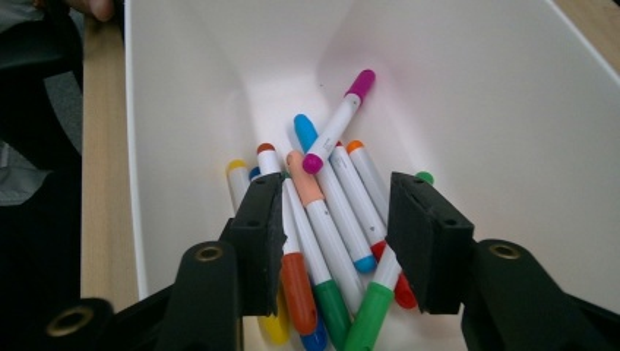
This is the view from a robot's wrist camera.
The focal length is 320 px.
1. What's the camera depth reading for the green-capped marker @ (x=369, y=313)?
18.9 cm
2. Could you estimate how far the spot at (x=350, y=40) is from the camera?
27.8 cm
3. How far is the spot at (x=547, y=199) from where the picture was taken?
16.1 cm
4. Quick sanity check: the magenta-capped marker @ (x=339, y=120) more than 10 cm out from the camera?
Yes
5. does the spot at (x=525, y=110) sit further than 7 cm away from the lens
Yes
6. Tell me the distance from the viewpoint to the spot at (x=401, y=246).
9.3 cm
